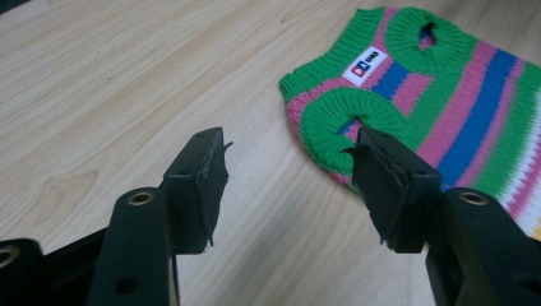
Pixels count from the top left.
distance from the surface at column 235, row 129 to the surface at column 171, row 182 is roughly 10.0 centimeters
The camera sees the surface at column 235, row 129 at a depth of 17.2 centimeters.
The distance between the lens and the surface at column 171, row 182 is 7.5 centimeters.
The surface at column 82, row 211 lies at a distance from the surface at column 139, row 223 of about 11.1 centimeters.
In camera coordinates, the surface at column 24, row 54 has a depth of 19.8 centimeters.
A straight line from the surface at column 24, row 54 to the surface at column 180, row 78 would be 11.7 centimeters long.
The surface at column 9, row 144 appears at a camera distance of 16.4 centimeters.
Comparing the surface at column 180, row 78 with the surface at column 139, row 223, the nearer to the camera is the surface at column 139, row 223.
